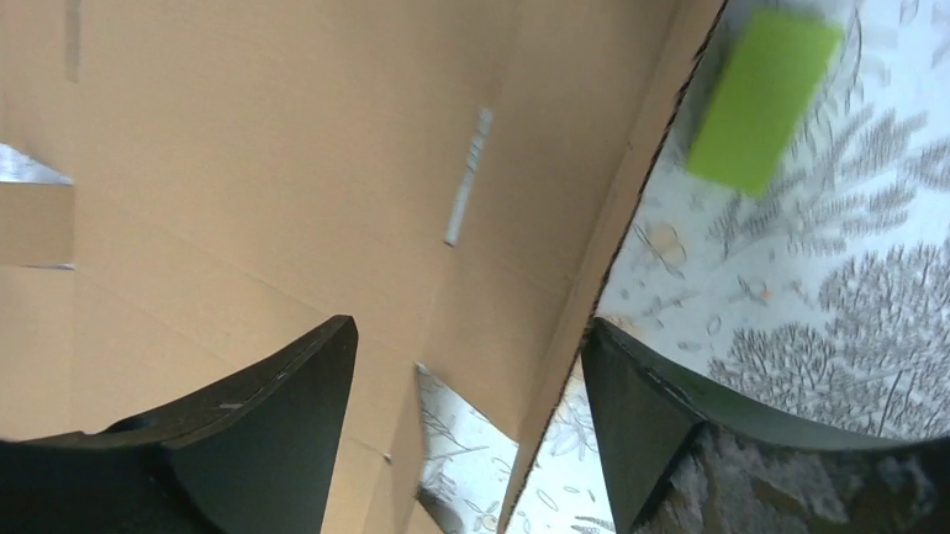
Input: What gripper opening do I need for the green block at (775, 68)?
A) 59mm B) 6mm C) 13mm D) 28mm
Output: D
Input: Which is the closer of the two, the cardboard at (248, 99) or the green block at (775, 68)?
A) the cardboard B) the green block
Output: B
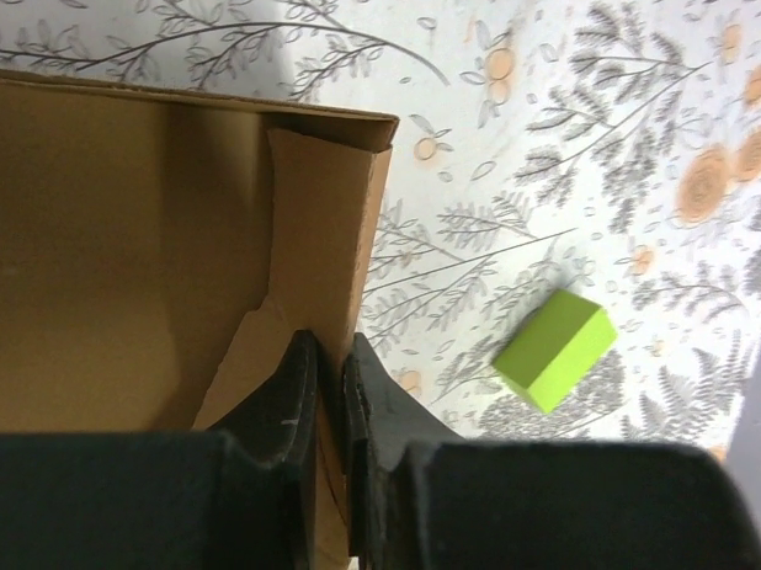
Input: Which is the closer of the two, the cardboard at (88, 236) or the green block at (565, 336)?
A) the cardboard B) the green block
Output: A
